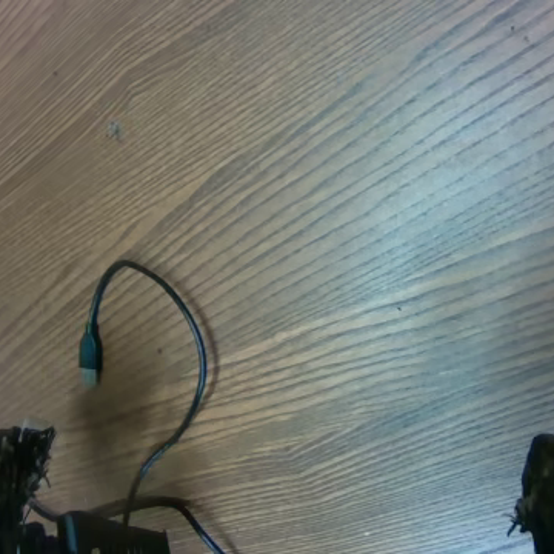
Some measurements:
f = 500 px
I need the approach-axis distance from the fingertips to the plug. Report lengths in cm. ~26.7 centimetres.
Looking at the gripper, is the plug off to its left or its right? Left.
